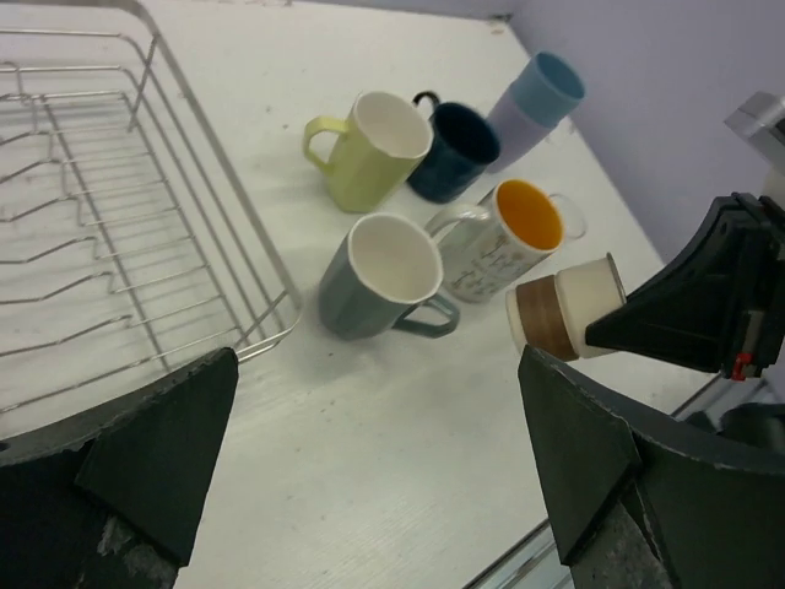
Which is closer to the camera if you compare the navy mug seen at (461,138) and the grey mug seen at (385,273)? the grey mug
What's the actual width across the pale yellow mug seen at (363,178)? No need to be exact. 4in
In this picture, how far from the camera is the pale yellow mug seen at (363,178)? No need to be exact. 18in
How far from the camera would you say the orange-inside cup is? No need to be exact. 20in
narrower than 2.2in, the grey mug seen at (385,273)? no
